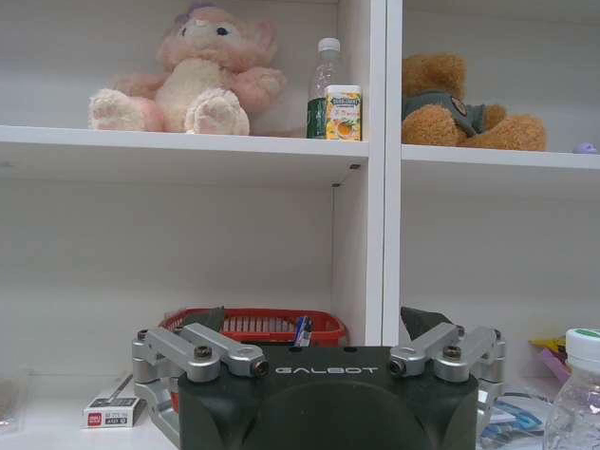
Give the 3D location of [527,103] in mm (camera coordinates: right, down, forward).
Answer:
(429, -230, 701)

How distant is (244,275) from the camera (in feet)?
2.104

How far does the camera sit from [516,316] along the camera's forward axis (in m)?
0.676

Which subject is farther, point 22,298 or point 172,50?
point 22,298

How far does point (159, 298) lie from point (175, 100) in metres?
0.328

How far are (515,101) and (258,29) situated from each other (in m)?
0.491

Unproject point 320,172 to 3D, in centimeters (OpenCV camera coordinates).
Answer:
(2.8, -7.3, 51.6)

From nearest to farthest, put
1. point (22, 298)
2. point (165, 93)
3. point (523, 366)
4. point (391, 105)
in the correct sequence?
1. point (391, 105)
2. point (165, 93)
3. point (22, 298)
4. point (523, 366)

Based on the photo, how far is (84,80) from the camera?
0.635 meters

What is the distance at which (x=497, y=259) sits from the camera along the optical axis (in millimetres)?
679

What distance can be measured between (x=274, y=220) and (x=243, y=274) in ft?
0.356

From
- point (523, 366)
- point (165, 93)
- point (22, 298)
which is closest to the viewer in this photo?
point (165, 93)

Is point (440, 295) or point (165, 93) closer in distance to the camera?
point (165, 93)

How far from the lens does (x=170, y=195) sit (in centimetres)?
63.8

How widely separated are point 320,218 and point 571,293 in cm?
48.9

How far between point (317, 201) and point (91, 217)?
389 millimetres

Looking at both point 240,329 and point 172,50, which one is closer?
point 172,50

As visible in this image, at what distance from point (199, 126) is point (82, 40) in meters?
0.393

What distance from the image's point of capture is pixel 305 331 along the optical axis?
0.385 meters

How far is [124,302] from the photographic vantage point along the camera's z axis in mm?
623

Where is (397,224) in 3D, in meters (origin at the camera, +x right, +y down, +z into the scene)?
(0.111, -0.001, 0.425)

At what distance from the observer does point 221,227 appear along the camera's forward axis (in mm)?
643

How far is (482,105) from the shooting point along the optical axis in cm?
60.0
